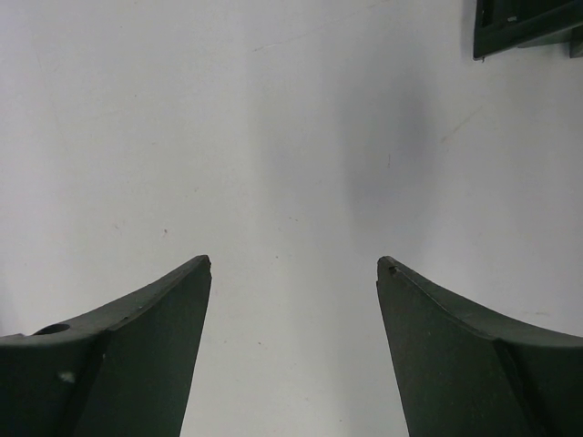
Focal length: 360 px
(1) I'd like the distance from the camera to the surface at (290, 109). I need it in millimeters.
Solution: 284 millimeters.
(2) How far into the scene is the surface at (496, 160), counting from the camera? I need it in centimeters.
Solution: 23.2 centimeters.
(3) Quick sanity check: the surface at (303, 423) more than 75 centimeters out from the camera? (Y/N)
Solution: N.
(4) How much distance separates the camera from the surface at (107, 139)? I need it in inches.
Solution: 14.7 inches.
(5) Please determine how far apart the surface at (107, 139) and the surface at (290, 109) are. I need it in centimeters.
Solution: 21.4 centimeters.
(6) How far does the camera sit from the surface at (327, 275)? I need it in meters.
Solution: 0.294 meters.
